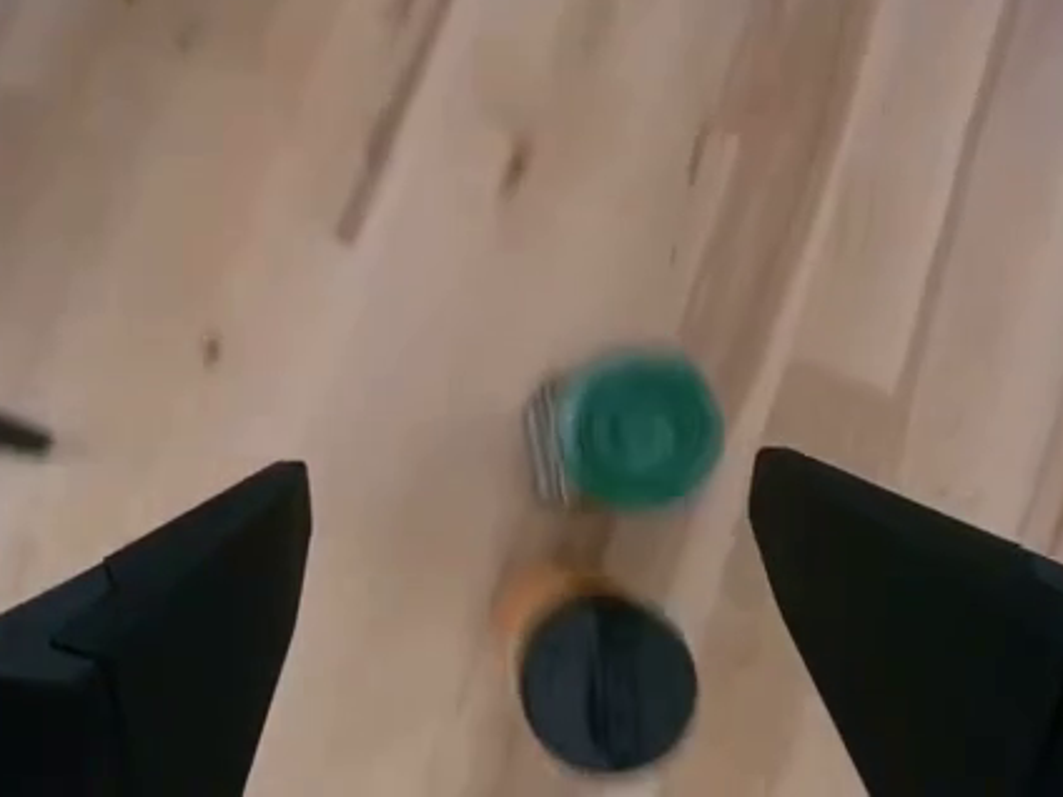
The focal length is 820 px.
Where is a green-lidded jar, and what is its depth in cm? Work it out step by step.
Pixel: (628, 427)
Edge pixels: (625, 349), (625, 510)
Size in the image = 510 - 349 = 161 px
Physical size ~ 4.2 cm
Depth = focal length * physical size / size in the image = 820 * 4.2 / 161 = 21.4 cm
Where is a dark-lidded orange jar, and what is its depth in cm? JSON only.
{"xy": [607, 677], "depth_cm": 20.0}
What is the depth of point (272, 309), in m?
0.330
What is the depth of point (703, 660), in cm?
30.9
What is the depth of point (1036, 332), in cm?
32.6
